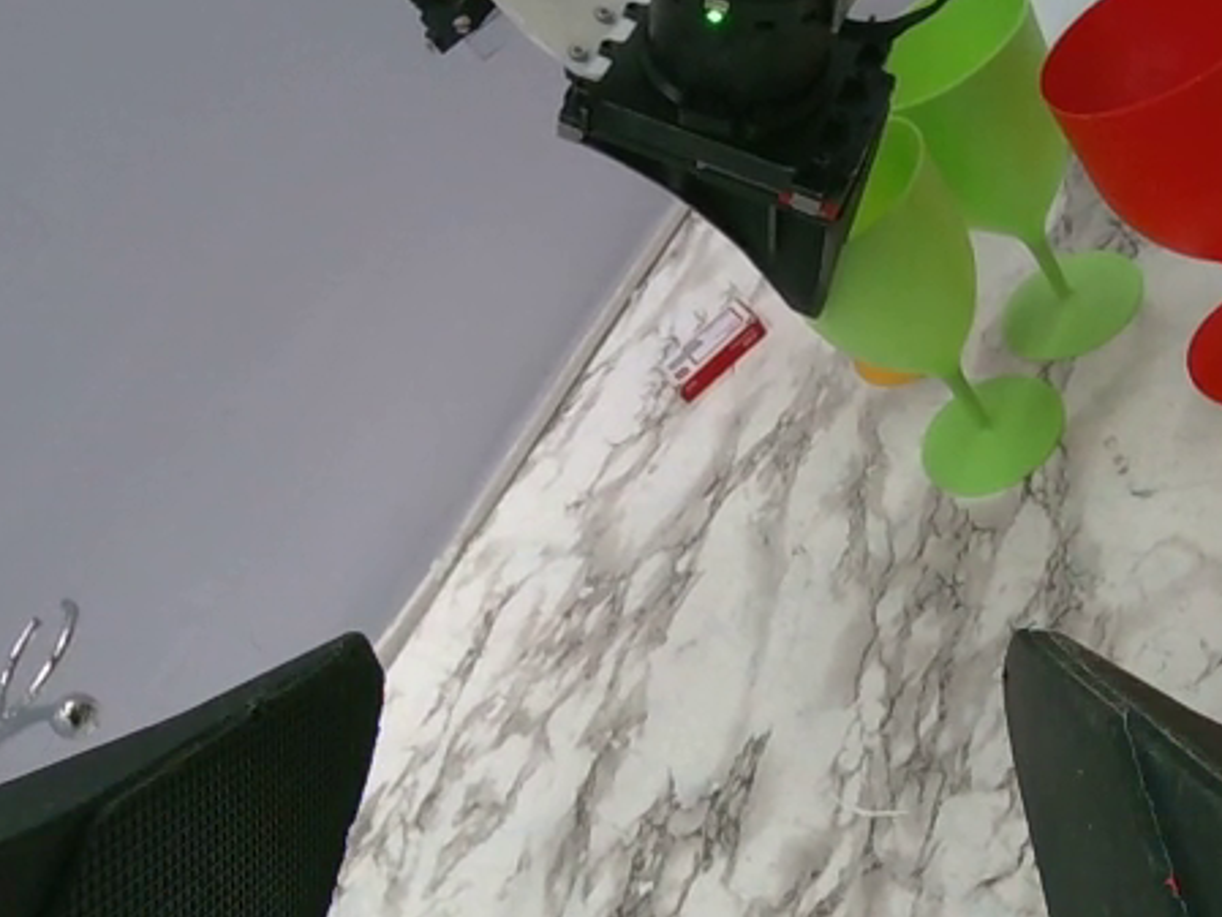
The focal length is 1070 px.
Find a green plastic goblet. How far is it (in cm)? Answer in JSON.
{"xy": [1081, 297], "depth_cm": 54.6}
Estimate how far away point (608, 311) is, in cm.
83.3
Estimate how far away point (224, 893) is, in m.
0.102
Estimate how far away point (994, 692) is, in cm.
44.6
